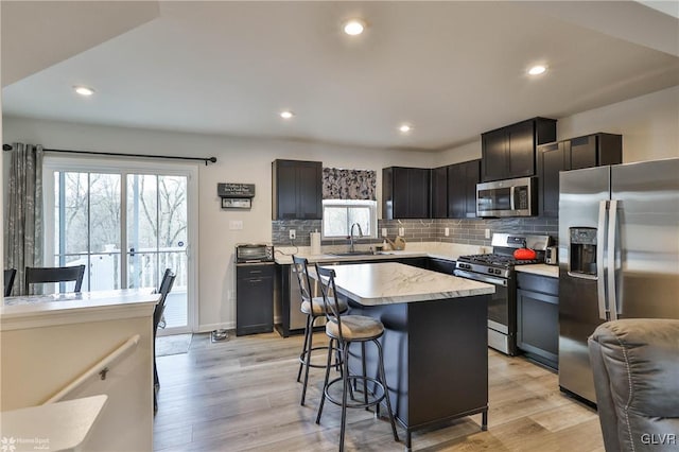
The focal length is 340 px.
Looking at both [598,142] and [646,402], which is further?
[598,142]

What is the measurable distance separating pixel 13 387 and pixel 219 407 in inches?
56.7

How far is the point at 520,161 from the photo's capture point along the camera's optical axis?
12.3 ft

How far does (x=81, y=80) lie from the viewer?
2.64 metres

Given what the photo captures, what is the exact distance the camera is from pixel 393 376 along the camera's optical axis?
2.25 metres

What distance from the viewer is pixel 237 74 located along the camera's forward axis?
2.57m

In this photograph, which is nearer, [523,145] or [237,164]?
[523,145]

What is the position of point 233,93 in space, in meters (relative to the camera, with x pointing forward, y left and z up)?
(2.96, 0.92, 1.15)

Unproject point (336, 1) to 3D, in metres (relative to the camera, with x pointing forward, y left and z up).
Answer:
(1.72, 0.01, 1.14)

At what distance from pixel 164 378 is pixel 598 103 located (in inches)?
187

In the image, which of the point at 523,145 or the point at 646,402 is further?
the point at 523,145

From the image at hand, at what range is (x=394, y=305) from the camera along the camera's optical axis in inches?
87.4

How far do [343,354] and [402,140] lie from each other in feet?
11.1

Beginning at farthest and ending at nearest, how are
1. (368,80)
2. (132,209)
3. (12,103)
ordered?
(132,209)
(12,103)
(368,80)

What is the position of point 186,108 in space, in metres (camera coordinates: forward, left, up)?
(3.34, 1.51, 1.15)

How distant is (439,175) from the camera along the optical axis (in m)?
5.16

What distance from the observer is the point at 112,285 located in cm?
404

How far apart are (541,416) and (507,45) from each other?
2549 mm

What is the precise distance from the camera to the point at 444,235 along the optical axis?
552cm

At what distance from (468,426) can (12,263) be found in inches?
179

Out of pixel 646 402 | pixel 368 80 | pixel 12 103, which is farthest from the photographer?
pixel 12 103

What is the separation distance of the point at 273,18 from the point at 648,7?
176cm

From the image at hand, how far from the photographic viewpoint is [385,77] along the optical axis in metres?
2.63
